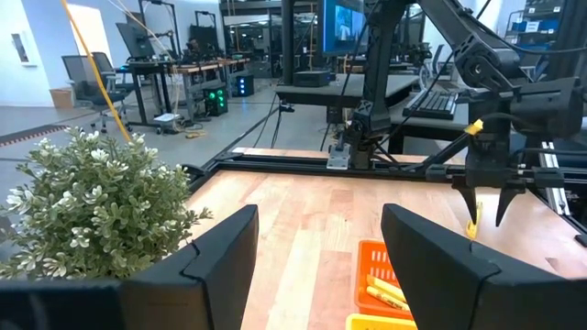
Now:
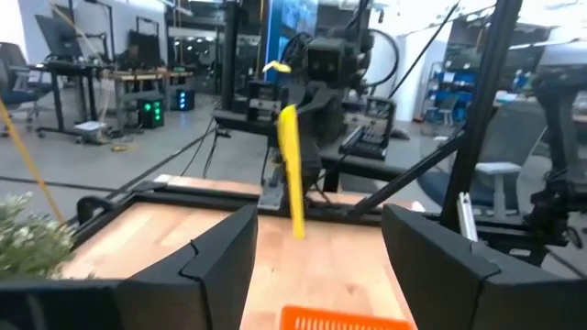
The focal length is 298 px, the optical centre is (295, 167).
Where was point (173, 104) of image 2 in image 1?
[234, 90]
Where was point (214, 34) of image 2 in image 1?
[266, 17]
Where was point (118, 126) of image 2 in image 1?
[189, 116]
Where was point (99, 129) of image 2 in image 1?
[174, 120]
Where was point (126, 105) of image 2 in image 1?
[194, 96]
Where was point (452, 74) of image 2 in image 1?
[537, 23]
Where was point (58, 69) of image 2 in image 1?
[137, 68]
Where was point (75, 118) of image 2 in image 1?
[154, 112]
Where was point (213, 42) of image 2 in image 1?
[266, 26]
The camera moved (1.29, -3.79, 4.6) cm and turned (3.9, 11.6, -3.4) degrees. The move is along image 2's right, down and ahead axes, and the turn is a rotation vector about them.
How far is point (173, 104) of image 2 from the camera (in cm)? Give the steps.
Same point in image 1: (234, 90)
Lens distortion: small
Corrected for the turn = (234, 90) rotated by (-3.9, -11.6, 3.4) degrees = (174, 102)
Disparity in y = 102 - 104 = -2 px, too small to triangulate
Depth by eye ~ 520.4 cm
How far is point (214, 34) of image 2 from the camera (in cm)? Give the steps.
Same point in image 1: (266, 17)
Lens distortion: small
Corrected for the turn = (266, 17) rotated by (-3.9, -11.6, 3.4) degrees = (214, 33)
Disparity in y = 33 - 34 = -1 px, too small to triangulate
Depth by eye ~ 512.4 cm
